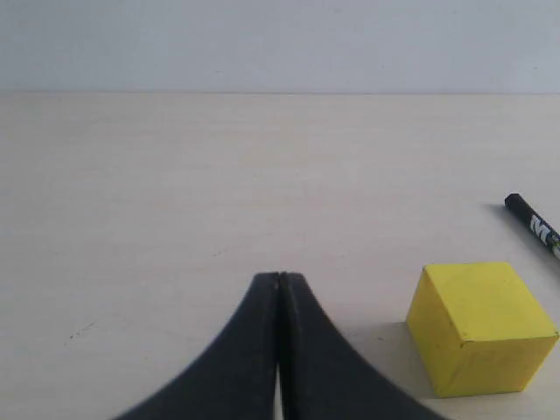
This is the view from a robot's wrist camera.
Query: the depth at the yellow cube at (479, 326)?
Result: 25.2 centimetres
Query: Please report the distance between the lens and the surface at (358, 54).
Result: 62.6 centimetres
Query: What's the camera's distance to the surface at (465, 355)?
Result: 25.3 centimetres
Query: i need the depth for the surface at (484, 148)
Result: 55.0 centimetres
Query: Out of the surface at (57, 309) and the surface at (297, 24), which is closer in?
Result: the surface at (57, 309)
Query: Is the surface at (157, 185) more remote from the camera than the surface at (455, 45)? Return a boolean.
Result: false
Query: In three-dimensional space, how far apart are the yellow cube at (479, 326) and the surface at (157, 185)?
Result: 33.8 centimetres
